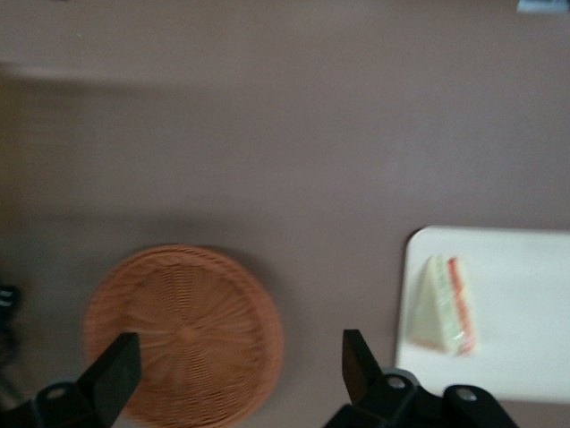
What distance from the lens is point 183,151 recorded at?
53.0 centimetres

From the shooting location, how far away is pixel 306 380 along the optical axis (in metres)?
0.556

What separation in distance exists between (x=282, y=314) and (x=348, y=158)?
264 mm

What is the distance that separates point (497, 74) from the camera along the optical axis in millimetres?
506

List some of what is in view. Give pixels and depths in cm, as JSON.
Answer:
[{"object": "basket", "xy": [191, 330], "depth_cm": 54.3}, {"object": "sandwich", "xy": [443, 306], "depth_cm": 53.6}, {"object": "tray", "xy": [517, 267], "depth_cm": 52.7}]

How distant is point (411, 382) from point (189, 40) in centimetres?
54.5

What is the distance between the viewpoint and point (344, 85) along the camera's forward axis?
0.514 metres

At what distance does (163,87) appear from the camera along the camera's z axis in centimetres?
52.3

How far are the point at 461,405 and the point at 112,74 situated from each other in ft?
1.938

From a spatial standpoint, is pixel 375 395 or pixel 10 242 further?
pixel 10 242

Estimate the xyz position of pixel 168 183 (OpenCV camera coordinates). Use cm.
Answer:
(-17.9, -4.7, 53.4)

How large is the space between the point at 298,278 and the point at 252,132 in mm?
234

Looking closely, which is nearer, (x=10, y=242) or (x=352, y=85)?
(x=352, y=85)

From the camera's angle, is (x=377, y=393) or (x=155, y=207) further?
(x=155, y=207)

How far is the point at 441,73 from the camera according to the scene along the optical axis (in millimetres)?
508

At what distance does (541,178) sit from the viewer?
516 millimetres

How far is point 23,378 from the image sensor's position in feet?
1.871

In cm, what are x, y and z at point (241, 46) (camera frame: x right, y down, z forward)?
(-6.5, -24.8, 51.4)
